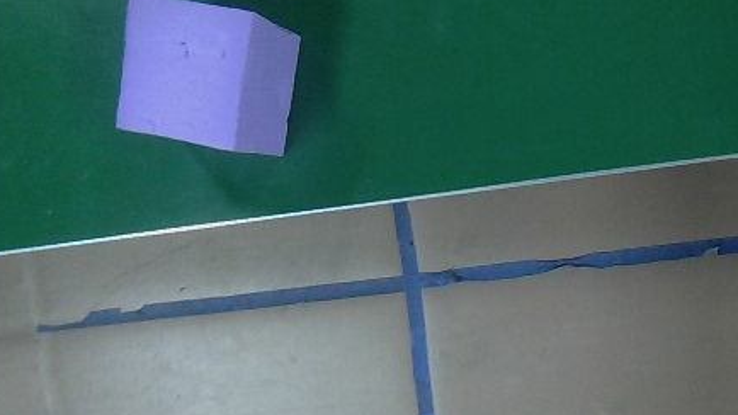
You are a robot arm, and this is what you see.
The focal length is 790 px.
[request] open gripper how much for the purple block?
[reply] 7.8 centimetres
[request] How far does the purple block lie from the point of view of this shot?
[reply] 36.5 centimetres
